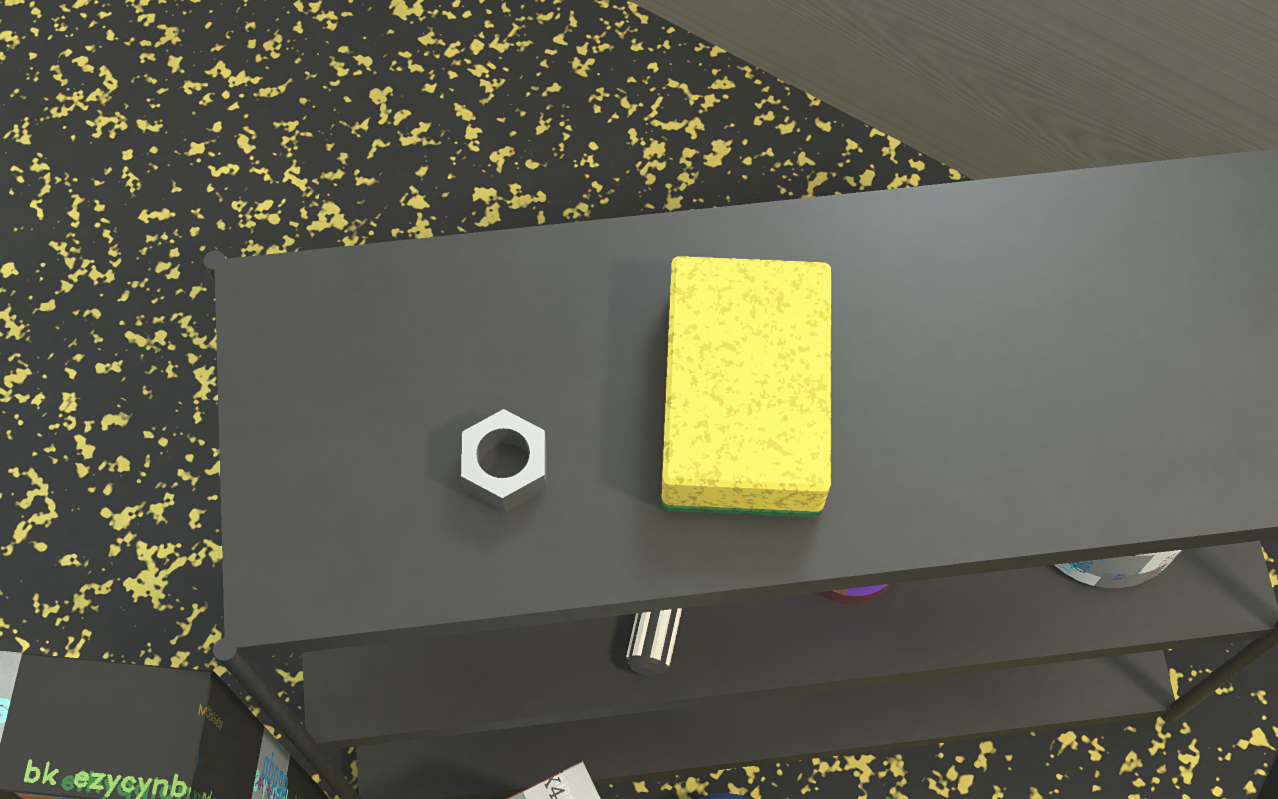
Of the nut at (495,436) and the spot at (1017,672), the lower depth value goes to the nut at (495,436).
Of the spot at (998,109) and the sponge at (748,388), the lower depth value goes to the sponge at (748,388).
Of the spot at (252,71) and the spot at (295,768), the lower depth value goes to the spot at (295,768).
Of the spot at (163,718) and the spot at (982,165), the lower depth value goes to the spot at (163,718).
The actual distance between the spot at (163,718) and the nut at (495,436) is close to 17.6 cm.
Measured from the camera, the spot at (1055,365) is 69.8 cm away.
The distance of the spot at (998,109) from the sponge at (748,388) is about 49.4 cm.
